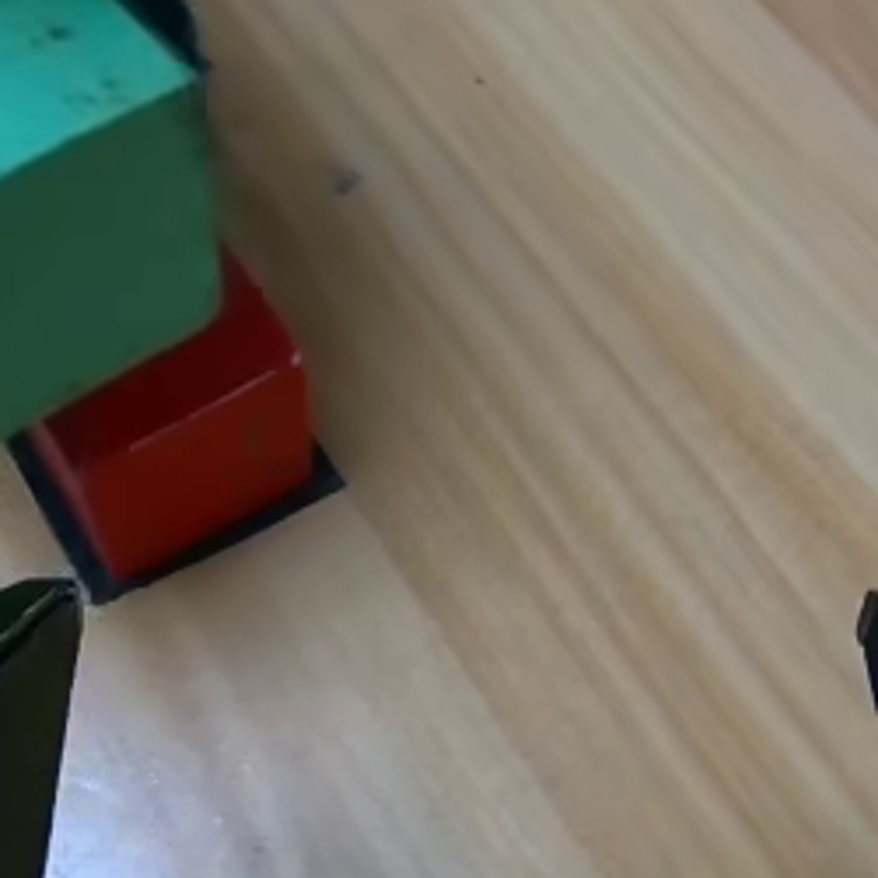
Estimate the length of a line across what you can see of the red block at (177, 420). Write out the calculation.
True size ≈ 4.1 cm
Endpoints: (61, 491), (295, 350)
Size in the image = √((295 − 61)² + (491 − 350)²) = 273 px
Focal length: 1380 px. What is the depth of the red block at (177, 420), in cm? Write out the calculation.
Distance = focal length × true size / size in the image = 1380 × 4.1 / 273 = 20.7 cm
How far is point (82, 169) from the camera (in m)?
0.153
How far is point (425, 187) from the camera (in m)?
0.275
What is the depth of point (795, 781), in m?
0.222
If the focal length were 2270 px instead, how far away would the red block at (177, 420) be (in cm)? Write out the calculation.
Distance = focal length × true size / size in the image = 2270 × 4.1 / 273 = 34.1 cm
